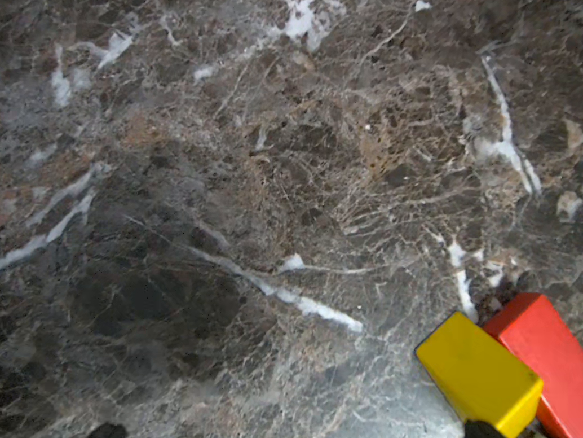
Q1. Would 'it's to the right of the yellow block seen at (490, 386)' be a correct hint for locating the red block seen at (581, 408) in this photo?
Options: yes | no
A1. yes

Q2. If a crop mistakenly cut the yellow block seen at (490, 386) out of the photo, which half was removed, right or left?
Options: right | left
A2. right

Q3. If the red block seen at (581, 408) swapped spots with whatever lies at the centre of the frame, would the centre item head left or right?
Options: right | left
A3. right

